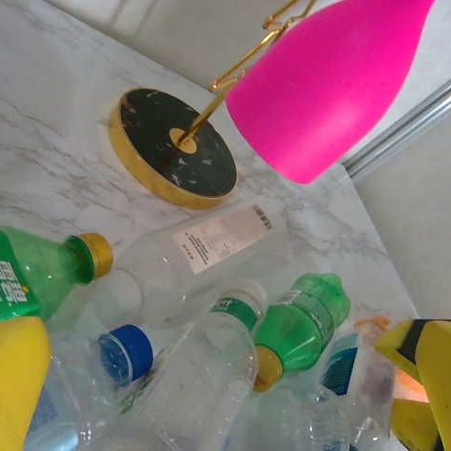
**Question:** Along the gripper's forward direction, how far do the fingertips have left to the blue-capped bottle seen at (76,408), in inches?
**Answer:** about 1.3 in

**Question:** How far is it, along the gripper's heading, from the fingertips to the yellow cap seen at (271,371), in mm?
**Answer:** about 113 mm

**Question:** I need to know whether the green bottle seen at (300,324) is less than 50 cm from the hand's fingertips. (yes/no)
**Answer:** yes

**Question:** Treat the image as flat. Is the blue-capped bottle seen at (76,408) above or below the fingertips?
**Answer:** below

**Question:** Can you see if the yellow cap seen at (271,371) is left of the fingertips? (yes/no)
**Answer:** no

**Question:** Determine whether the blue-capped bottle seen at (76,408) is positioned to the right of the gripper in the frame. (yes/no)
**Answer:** no

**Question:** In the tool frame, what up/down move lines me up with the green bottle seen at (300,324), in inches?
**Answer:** 5.7 in down

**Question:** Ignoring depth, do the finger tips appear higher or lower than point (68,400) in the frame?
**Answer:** higher

